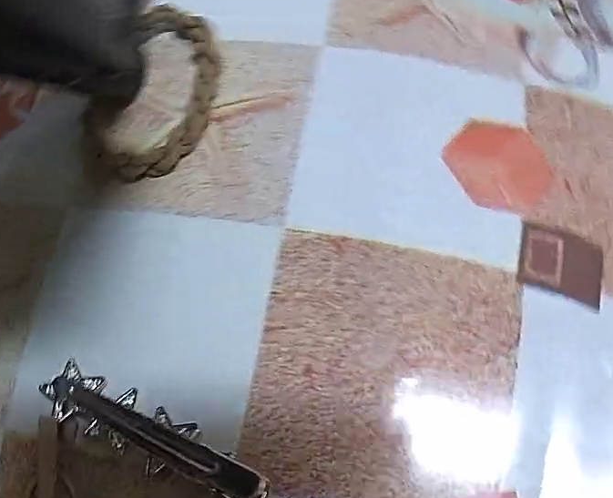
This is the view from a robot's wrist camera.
Input: How distant is the surface at (454, 299) from the silver star hair clip at pixel (140, 436) (inches)?
Output: roughly 3.3 inches
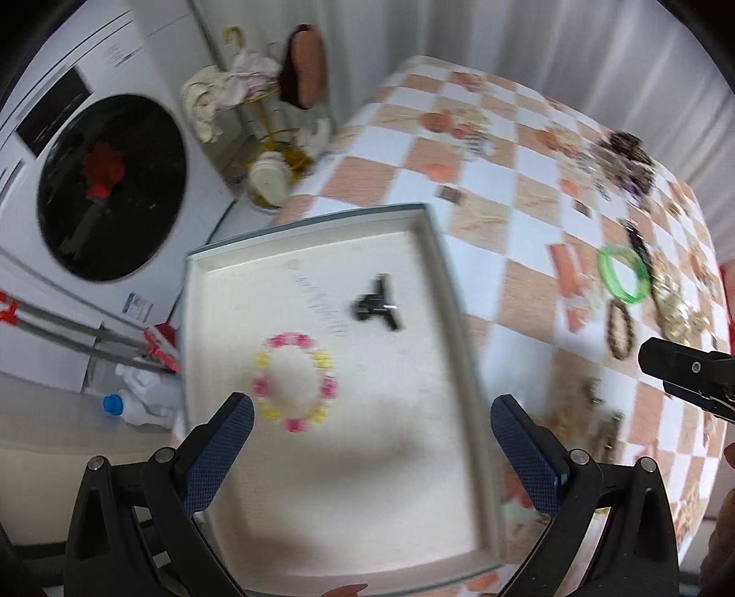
Input: How distant is the surface at (575, 161) from the white tray at pixel (321, 527) (inches)?
Output: roughly 20.5 inches
